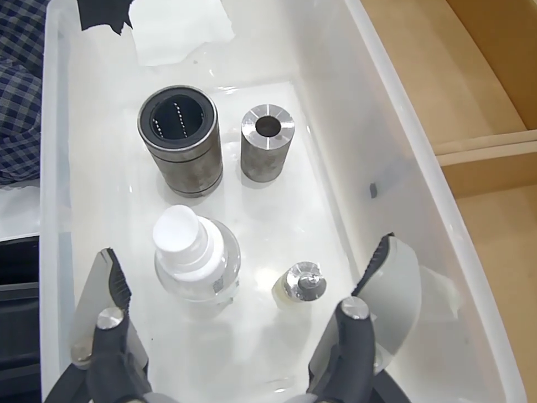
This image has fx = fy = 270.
depth to the steel cylinder seen at [178, 127] (centimeters) = 19.6
longest side of the steel cylinder seen at [178, 127] (centimeters) = 8.0
the steel cylinder seen at [178, 127] - width (centimeters) = 4.7
